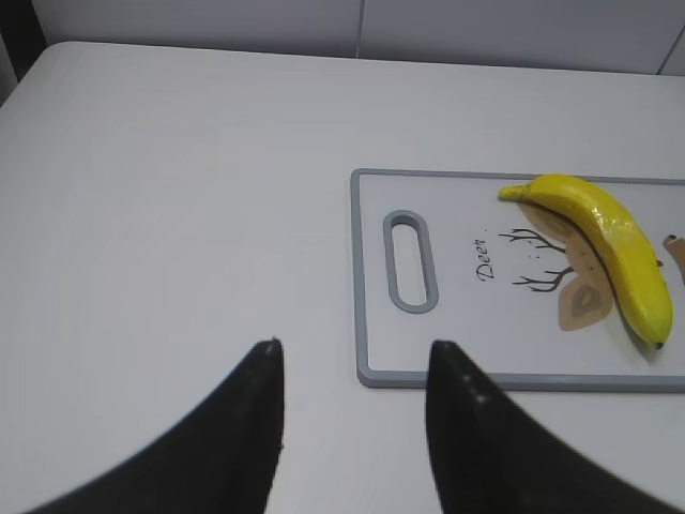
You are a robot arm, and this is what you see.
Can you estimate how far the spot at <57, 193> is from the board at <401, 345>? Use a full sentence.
The distance separating the board at <401, 345> and the spot at <57, 193> is roughly 34.9 cm.
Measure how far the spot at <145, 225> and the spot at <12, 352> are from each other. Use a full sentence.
Measured in 3D, the distance from the spot at <145, 225> to the spot at <12, 352> is 14.4 cm.
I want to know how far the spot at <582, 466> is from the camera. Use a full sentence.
The spot at <582, 466> appears at a camera distance of 7.1 cm.
